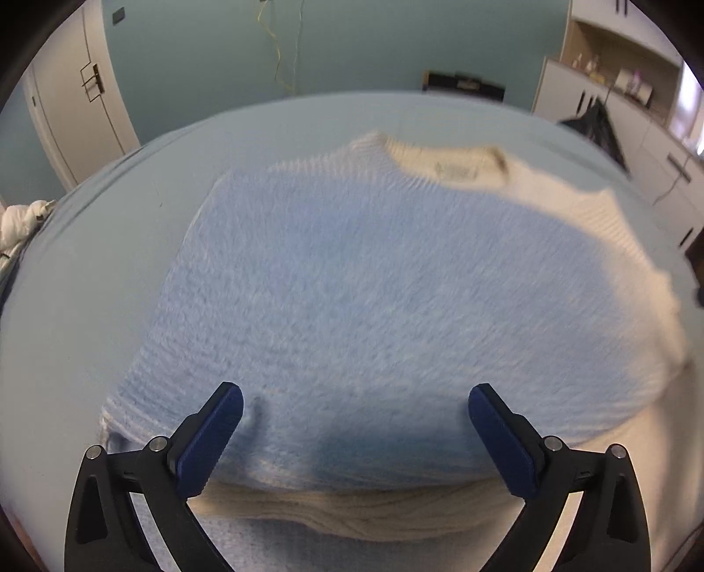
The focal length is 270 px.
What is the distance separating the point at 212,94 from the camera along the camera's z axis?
1029 mm

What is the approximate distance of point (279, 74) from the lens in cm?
103.6

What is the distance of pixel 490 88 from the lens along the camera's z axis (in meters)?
1.062

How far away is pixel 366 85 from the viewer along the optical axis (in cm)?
115.8

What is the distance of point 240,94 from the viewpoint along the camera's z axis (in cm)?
108.2

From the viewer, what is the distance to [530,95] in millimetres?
1131

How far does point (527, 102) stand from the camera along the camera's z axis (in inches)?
46.46

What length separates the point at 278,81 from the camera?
107.3 centimetres

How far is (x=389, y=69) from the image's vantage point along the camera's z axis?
1.084 meters
